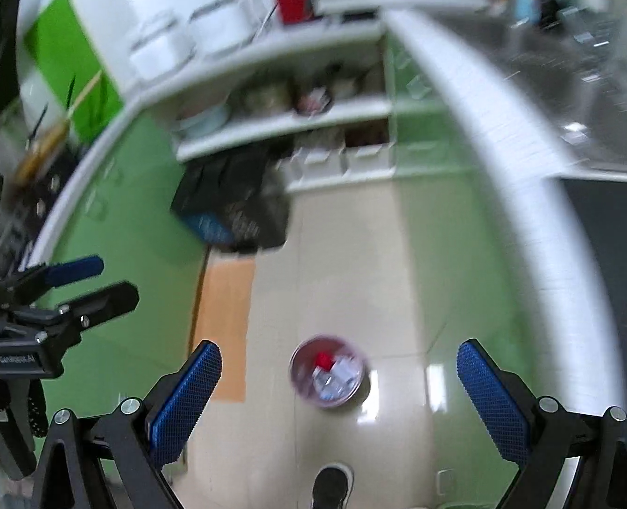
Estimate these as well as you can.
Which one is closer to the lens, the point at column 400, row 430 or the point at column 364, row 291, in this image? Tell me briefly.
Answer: The point at column 400, row 430.
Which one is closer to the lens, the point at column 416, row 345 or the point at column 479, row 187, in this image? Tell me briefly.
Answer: The point at column 479, row 187.
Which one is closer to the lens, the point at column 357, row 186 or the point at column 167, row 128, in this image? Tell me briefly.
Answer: The point at column 167, row 128.
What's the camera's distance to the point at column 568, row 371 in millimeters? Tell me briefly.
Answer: Approximately 110 millimeters.
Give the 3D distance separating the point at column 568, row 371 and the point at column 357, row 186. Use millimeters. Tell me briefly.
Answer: Somewhere around 1275 millimeters.
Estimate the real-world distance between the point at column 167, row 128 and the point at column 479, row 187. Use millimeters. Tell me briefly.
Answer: Roughly 1223 millimeters.
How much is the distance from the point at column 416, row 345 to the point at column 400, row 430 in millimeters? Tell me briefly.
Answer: Straight line: 301 millimeters.
